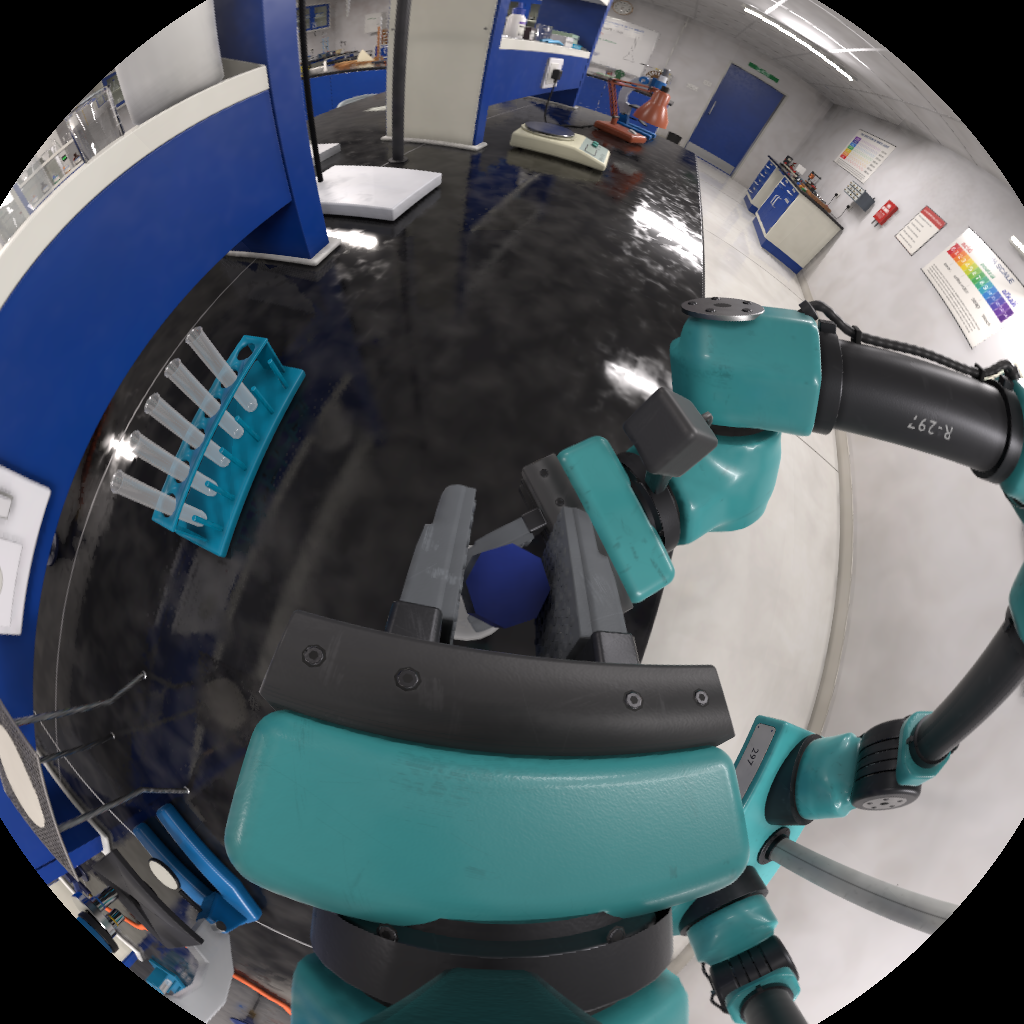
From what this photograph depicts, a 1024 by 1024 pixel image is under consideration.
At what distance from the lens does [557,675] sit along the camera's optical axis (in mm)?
63

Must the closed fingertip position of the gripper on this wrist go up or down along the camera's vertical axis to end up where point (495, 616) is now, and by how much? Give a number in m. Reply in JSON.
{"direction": "down", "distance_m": 0.022}

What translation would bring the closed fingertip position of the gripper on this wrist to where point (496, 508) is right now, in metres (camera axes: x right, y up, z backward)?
(-0.013, 0.012, -0.200)

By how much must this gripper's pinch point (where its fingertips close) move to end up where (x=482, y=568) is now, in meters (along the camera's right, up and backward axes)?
(-0.007, -0.008, 0.024)

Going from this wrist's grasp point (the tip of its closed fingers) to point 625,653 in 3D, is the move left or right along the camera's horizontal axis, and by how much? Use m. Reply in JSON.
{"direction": "right", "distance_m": 0.028}

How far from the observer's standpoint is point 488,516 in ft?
1.074

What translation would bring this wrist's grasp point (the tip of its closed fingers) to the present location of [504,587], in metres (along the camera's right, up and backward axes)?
(-0.001, -0.013, 0.025)

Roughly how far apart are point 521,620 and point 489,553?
0.89 inches

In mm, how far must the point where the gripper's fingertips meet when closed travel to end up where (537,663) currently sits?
69

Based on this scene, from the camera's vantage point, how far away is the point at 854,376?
115mm

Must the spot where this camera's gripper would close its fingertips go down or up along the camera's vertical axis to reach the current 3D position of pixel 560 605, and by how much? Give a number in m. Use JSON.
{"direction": "down", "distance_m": 0.018}

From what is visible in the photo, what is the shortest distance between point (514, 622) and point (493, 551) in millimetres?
22

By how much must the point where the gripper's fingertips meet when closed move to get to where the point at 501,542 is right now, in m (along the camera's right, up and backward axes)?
(-0.004, -0.007, -0.060)

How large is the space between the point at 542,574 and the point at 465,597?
0.090 ft

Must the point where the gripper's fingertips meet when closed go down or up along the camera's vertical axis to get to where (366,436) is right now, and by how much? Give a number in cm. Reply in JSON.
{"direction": "up", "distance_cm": 8.3}

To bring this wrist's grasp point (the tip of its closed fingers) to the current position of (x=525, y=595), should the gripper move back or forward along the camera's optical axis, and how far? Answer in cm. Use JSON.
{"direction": "back", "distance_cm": 2.4}

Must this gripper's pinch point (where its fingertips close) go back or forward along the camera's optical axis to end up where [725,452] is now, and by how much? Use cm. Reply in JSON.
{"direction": "forward", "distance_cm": 4.8}

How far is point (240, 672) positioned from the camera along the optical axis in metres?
0.249

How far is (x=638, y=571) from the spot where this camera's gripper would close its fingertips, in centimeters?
9.0

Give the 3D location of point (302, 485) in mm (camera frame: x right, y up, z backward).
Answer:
(-201, 25, -304)
